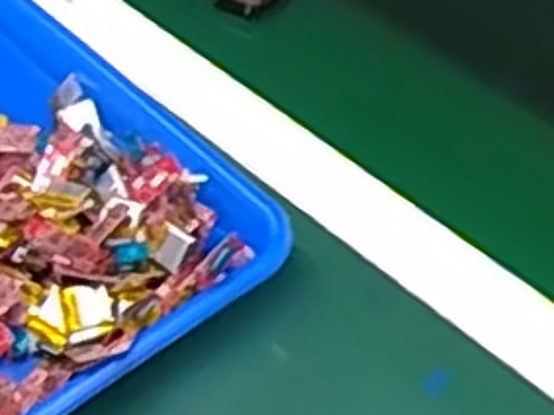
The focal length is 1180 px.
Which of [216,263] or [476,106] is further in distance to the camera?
[476,106]

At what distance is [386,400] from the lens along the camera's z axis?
51.8 centimetres

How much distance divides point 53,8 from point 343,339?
0.996 ft

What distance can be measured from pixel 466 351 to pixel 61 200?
0.204m

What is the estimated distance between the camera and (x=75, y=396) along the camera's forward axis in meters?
0.500

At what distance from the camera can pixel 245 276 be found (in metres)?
0.541

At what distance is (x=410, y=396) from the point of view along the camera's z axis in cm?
51.8

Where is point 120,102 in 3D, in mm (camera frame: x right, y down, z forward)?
(-85, -57, 639)

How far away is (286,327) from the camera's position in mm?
538

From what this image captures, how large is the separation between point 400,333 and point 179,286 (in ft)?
0.339

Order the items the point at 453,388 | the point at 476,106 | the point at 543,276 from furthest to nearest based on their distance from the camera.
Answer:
the point at 476,106, the point at 543,276, the point at 453,388

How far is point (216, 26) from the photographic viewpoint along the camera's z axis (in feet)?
2.315

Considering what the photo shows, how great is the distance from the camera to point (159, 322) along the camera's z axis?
1.720ft

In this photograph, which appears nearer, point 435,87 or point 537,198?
point 537,198

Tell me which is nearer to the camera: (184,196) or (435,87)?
(184,196)

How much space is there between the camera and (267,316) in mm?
539

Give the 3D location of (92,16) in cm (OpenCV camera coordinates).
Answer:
(-11.3, -11.7, 72.9)

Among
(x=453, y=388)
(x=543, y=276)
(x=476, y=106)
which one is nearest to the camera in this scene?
(x=453, y=388)

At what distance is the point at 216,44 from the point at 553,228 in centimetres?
23.4

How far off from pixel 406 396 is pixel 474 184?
15.6cm

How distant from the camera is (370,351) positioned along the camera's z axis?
0.531 m

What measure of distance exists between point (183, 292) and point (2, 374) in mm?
90

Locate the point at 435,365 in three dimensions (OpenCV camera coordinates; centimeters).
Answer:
(7.0, 7.0, 52.5)
